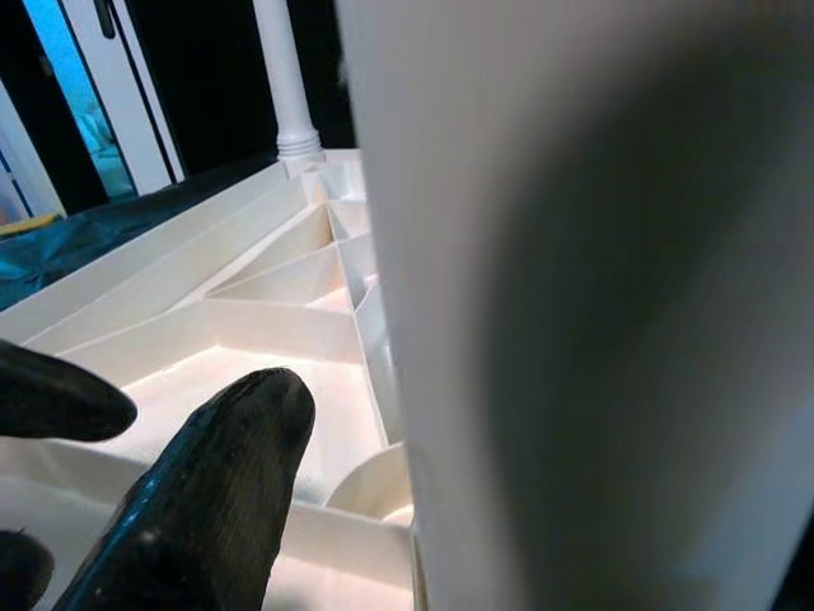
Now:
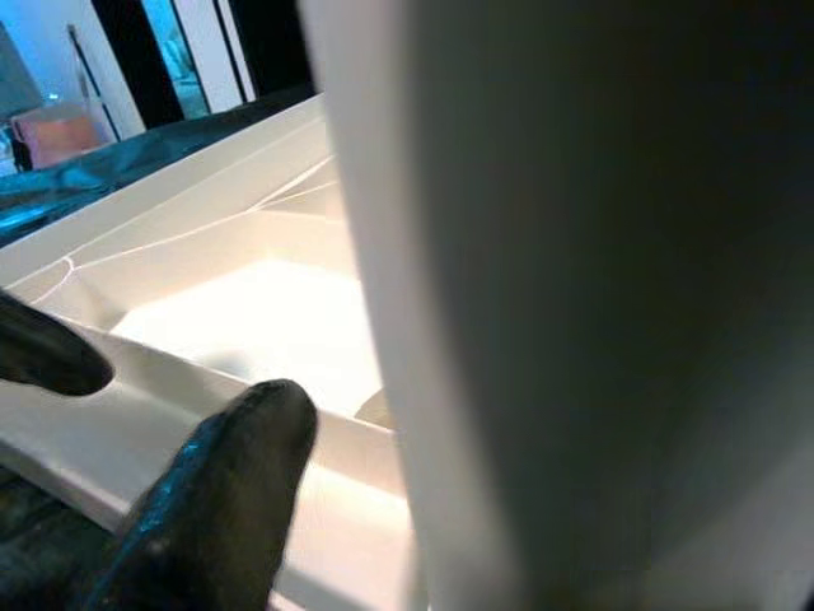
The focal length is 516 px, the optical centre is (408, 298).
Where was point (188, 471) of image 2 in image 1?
on the gripper
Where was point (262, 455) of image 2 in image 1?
on the gripper
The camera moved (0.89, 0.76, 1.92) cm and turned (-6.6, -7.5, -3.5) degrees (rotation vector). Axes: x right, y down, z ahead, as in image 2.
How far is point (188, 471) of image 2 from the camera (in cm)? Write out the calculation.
Same point in image 1: it moves with the camera, so can't triangulate
Depth ≈ 6.7 cm
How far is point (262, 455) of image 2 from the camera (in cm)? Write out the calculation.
Same point in image 1: it moves with the camera, so can't triangulate
Depth ≈ 7.5 cm
